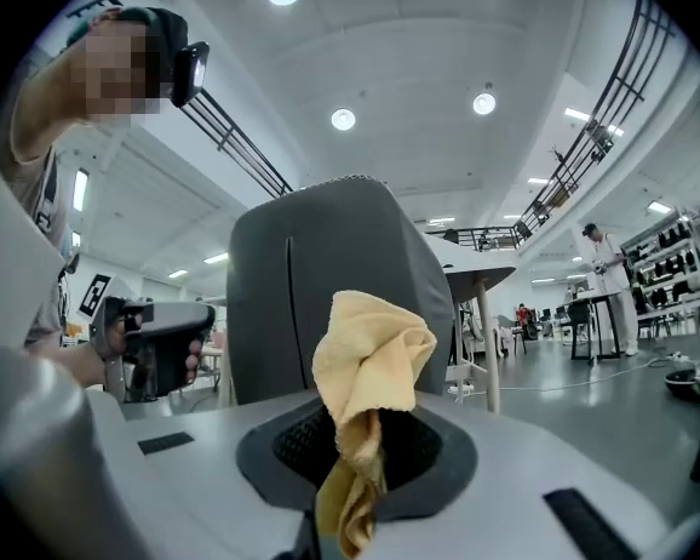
the pale table at x=485, y=281 depth (from camera): 0.49 m
nearer to lens (the spot at pixel x=395, y=209 / the spot at pixel x=368, y=153): the spot at pixel x=395, y=209
the spot at pixel x=354, y=132 distance from viewpoint: 4.53 m
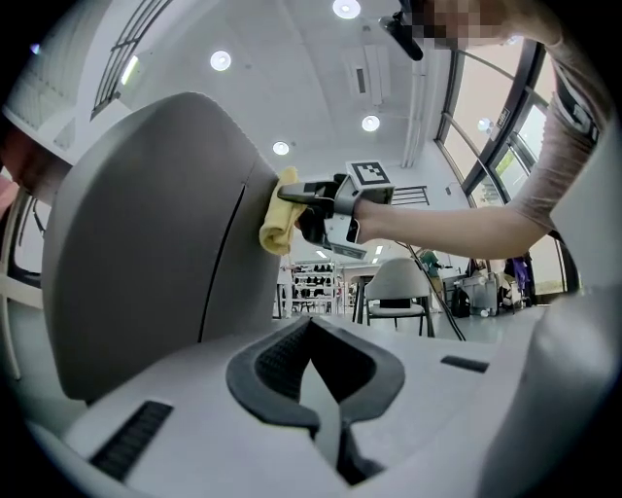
the spot at pixel x=374, y=292 depth (from camera): 1.00 m
nearer to lens (the spot at pixel x=235, y=244 / the spot at pixel x=365, y=120): the spot at pixel x=235, y=244
the cloth at x=274, y=219 distance from viewpoint: 0.24 m
